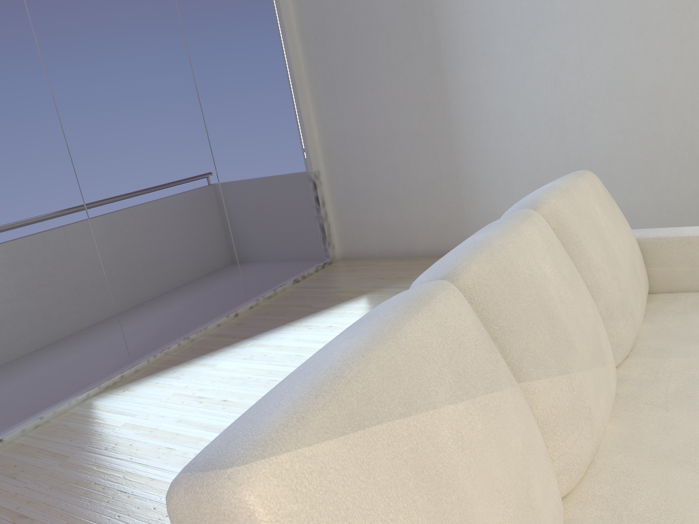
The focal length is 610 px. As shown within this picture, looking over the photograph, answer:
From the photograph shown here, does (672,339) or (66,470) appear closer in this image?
(672,339)

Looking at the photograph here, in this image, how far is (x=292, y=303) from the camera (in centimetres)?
411

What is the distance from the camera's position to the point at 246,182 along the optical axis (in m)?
4.22

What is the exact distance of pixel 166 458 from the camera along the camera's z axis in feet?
7.84

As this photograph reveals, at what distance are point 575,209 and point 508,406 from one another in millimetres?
875

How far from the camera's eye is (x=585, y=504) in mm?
1165

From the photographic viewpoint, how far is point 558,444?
1.17 m

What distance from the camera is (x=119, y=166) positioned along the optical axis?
3.37m

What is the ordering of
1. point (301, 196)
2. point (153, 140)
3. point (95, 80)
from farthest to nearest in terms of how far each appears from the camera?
point (301, 196), point (153, 140), point (95, 80)

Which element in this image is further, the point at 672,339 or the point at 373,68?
the point at 373,68

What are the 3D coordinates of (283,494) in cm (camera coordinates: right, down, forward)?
(-7, 25, 65)

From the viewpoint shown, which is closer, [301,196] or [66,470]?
[66,470]

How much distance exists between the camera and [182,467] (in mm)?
2307

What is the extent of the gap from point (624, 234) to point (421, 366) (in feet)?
4.42

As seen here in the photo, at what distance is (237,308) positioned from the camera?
4121mm

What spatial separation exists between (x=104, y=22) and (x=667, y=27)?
314 centimetres

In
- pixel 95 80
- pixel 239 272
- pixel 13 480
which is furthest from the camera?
pixel 239 272

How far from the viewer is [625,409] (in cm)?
144

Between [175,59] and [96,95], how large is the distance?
2.13 ft

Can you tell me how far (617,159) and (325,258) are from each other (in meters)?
2.31

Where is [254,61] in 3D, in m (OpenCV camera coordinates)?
(-0.68, -1.44, 4.33)

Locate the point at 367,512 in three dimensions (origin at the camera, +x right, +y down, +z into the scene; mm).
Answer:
(21, 293, 707)

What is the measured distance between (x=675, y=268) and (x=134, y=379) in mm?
2658
